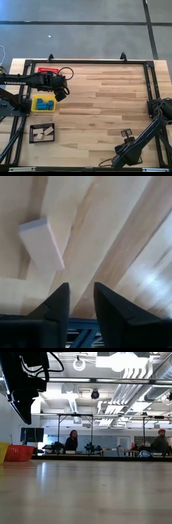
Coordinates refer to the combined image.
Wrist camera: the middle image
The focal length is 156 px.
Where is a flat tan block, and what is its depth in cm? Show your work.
Pixel: (41, 243)
Endpoints: (28, 252), (55, 241)
Size in pixels = √((55 - 28)² + (252 - 241)²) = 29 px
Actual size ≈ 3.6 cm
Depth = focal length · actual size / size in pixels = 156 · 3.6 / 29 = 19.4 cm
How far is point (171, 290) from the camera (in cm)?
28.7
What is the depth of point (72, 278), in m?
0.231
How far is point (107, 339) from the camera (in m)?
0.079
